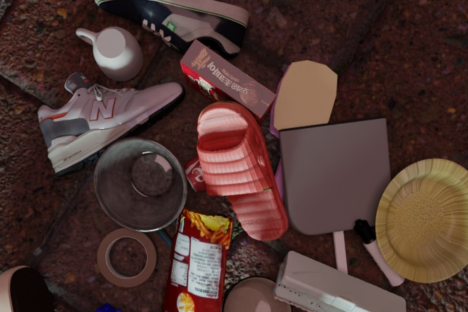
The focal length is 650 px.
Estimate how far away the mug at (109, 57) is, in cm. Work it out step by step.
Opposite edges: (85, 29), (121, 81)
True size across the view ≈ 9.7 cm
Size in pixels = √((121 − 85)² + (81 − 29)²) = 63 px
Depth = focal length × true size ÷ size in pixels = 650 × 9.7 ÷ 63 = 100.1 cm
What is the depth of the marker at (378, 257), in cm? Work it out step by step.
Opposite edges: (357, 219), (399, 286)
True size across the view ≈ 11.9 cm
Size in pixels = √((399 − 357)² + (286 − 219)²) = 79 px
Depth = focal length × true size ÷ size in pixels = 650 × 11.9 ÷ 79 = 97.9 cm
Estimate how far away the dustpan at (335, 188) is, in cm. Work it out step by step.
Opposite edges: (336, 123), (336, 244)
True size across the view ≈ 18.6 cm
Size in pixels = 244 − 123 = 121 px
Depth = focal length × true size ÷ size in pixels = 650 × 18.6 ÷ 121 = 99.9 cm
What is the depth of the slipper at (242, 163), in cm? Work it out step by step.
Opposite edges: (216, 102), (257, 240)
True size across the view ≈ 20.7 cm
Size in pixels = √((257 − 216)² + (240 − 102)²) = 144 px
Depth = focal length × true size ÷ size in pixels = 650 × 20.7 ÷ 144 = 93.4 cm
